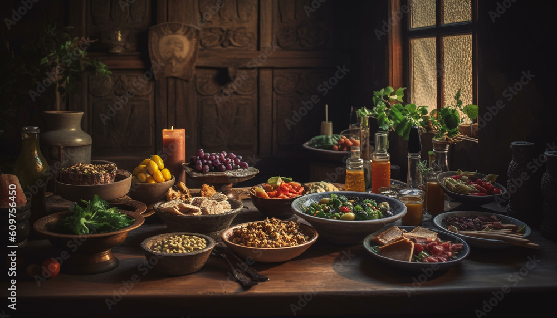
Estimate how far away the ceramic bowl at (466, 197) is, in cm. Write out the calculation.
Endpoints: (439, 185), (506, 190)
Real span ≈ 33.2 cm
Span in pixels = √((506 - 439)² + (190 - 185)²) = 67 px
Focal length ≈ 490 px
Depth = focal length × real span / span in pixels = 490 × 33.2 / 67 = 242.8 cm
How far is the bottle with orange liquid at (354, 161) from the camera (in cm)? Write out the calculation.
Endpoints: (355, 139), (355, 191)
Real span ≈ 27.3 cm
Span in pixels = 191 - 139 = 52 px
Depth = focal length × real span / span in pixels = 490 × 27.3 / 52 = 257.2 cm
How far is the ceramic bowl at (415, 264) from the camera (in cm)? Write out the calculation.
Endpoints: (362, 243), (469, 253)
Real span ≈ 38.8 cm
Span in pixels = √((469 - 362)² + (253 - 243)²) = 107 px
Depth = focal length × real span / span in pixels = 490 × 38.8 / 107 = 177.7 cm
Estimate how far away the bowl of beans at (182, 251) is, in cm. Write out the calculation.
Endpoints: (140, 245), (215, 244)
Real span ≈ 27.1 cm
Span in pixels = √((215 - 140)² + (245 - 244)²) = 75 px
Depth = focal length × real span / span in pixels = 490 × 27.1 / 75 = 177.1 cm
